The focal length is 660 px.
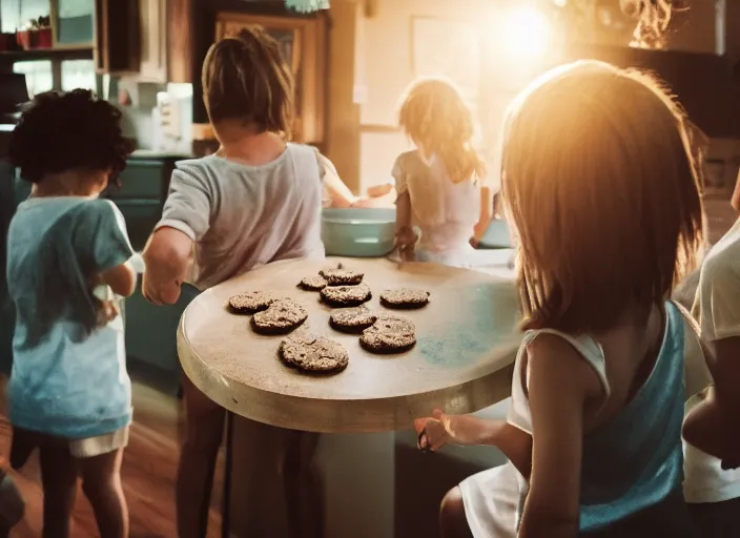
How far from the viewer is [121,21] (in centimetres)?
111

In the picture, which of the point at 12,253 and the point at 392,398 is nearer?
the point at 392,398

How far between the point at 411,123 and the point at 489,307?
0.58 m

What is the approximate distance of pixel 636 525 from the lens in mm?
680

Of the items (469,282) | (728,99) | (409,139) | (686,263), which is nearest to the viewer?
(686,263)

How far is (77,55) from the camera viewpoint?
1088 millimetres

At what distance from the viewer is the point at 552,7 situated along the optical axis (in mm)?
1106

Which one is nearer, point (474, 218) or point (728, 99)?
point (728, 99)

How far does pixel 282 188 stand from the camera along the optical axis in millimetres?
1111

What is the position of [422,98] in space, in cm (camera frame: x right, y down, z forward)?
(11, -36, 138)

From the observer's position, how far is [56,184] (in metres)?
1.02

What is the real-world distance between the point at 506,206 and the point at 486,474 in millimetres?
360

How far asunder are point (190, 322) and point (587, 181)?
57 centimetres

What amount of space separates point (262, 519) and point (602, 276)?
916 mm

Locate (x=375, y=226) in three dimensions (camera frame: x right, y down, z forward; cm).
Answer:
(1, -9, 135)

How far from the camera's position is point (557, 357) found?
58 centimetres

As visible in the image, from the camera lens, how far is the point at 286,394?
70 cm

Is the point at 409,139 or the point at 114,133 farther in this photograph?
the point at 409,139

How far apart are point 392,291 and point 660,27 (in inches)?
21.8

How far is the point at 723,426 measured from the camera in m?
0.73

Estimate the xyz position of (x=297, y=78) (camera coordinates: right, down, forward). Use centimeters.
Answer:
(-13, -34, 115)

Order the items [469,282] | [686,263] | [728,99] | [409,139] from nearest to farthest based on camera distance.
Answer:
1. [686,263]
2. [728,99]
3. [469,282]
4. [409,139]

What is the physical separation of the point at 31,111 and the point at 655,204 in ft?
3.08
